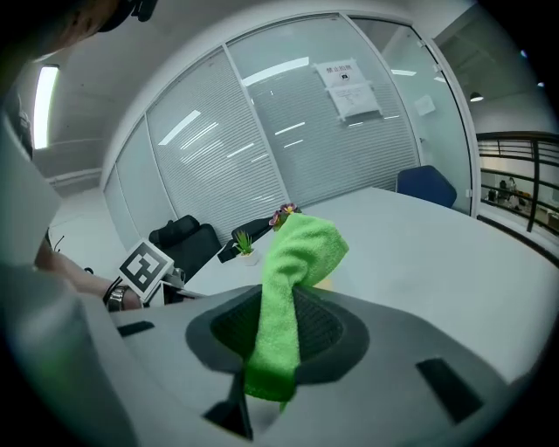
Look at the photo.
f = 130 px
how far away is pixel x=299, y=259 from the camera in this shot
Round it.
0.11 metres.
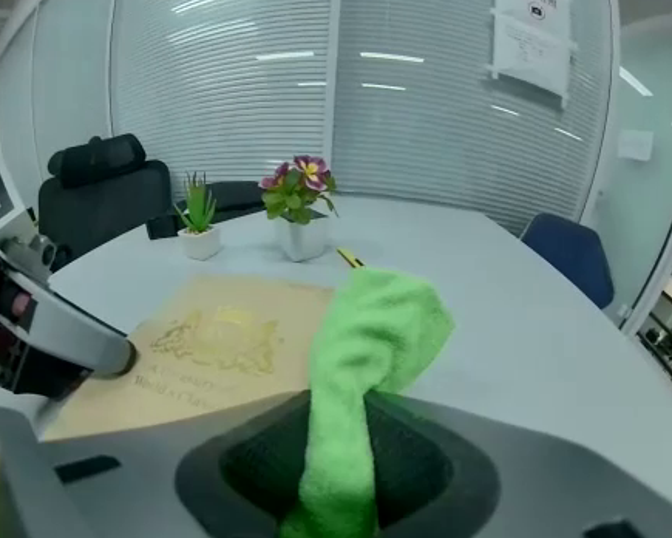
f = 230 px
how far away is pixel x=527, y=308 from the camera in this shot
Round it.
0.26 metres.
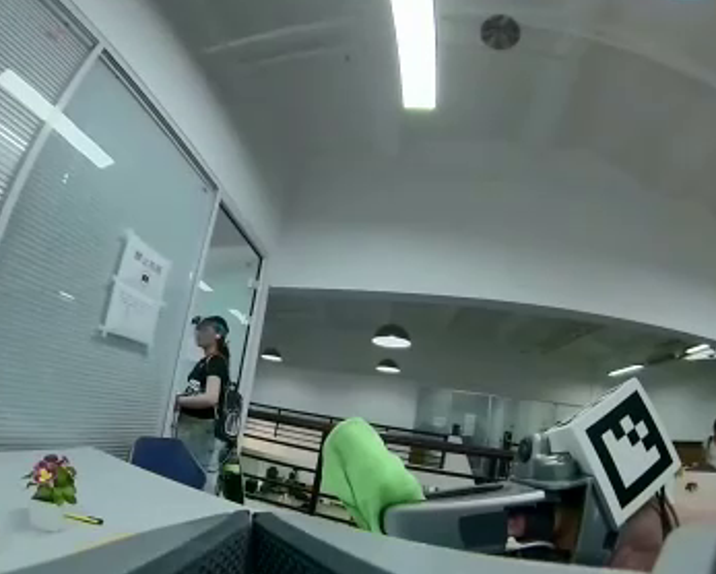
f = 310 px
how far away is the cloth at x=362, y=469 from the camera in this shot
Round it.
0.19 metres.
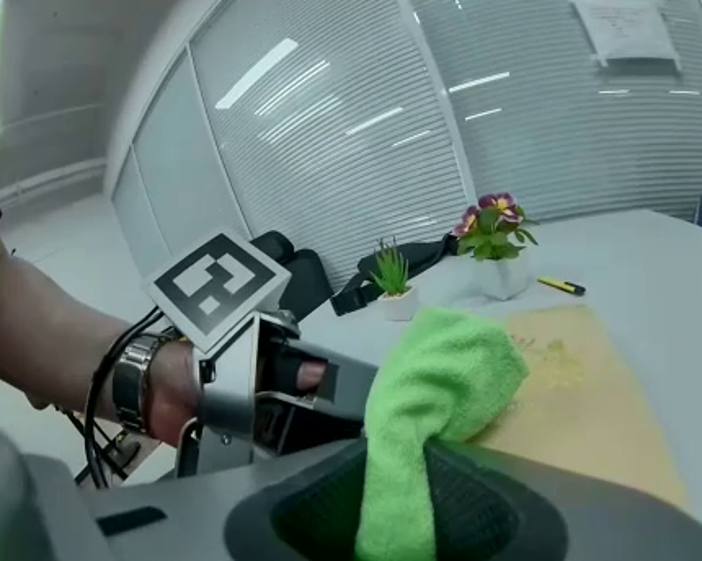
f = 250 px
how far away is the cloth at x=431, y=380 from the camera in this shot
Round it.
0.10 metres.
